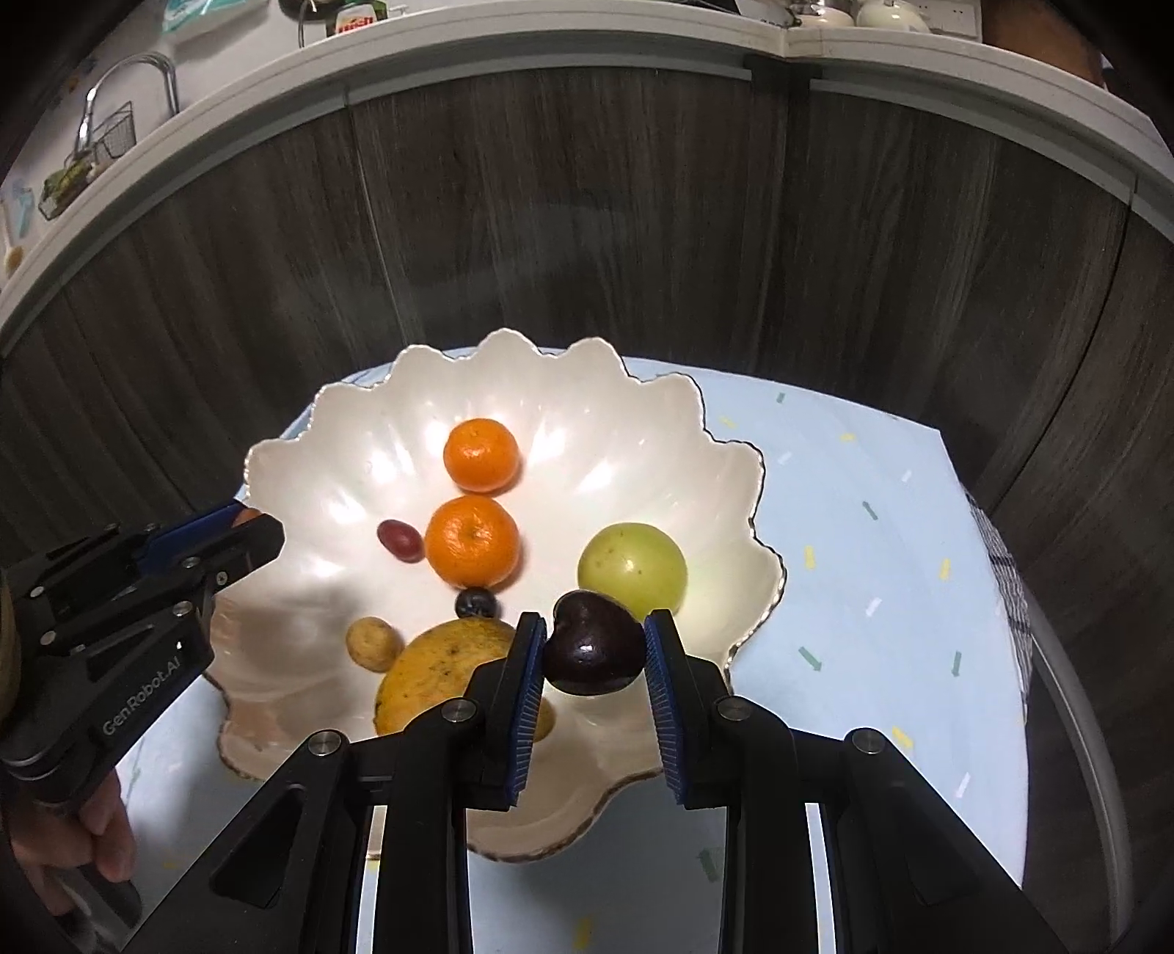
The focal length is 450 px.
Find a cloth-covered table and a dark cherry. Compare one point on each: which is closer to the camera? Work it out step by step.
Cloth-covered table: pixel (866, 558), depth ≈ 23.0 cm
Dark cherry: pixel (595, 654), depth ≈ 10.6 cm
Compare the depths: 10.6 < 23.0
Closer to the camera: dark cherry
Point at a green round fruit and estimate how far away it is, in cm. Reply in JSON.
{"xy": [633, 569], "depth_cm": 18.1}
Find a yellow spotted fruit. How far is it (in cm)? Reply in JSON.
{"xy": [441, 672], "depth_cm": 16.4}
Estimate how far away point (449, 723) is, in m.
0.073
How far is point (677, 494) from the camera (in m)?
0.229
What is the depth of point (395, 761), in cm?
6.7
